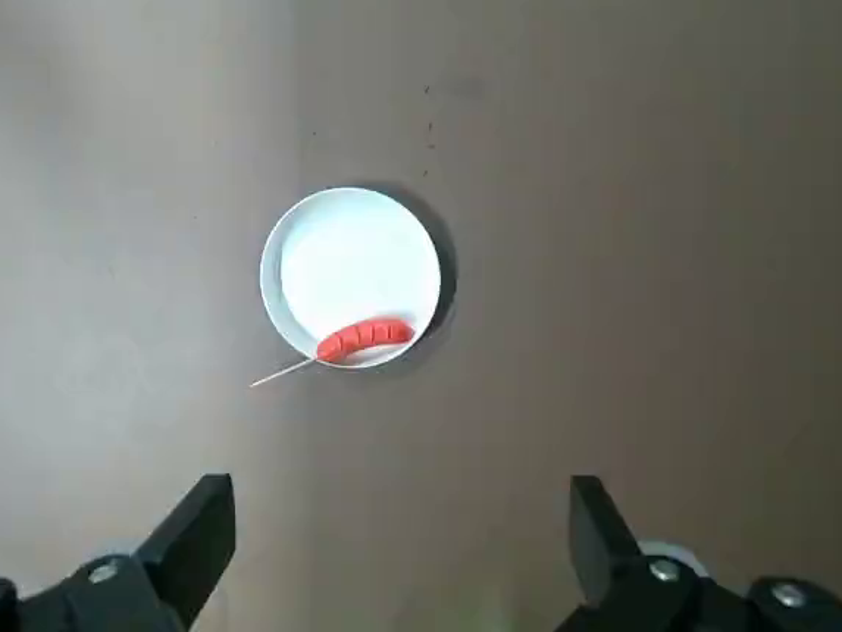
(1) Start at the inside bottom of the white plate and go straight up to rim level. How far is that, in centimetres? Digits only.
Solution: 1.3
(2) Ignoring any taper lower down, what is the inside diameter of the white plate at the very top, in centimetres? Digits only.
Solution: 17.4
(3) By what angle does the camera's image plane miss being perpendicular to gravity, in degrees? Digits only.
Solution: 11
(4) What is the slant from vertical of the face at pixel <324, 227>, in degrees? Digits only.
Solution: 85
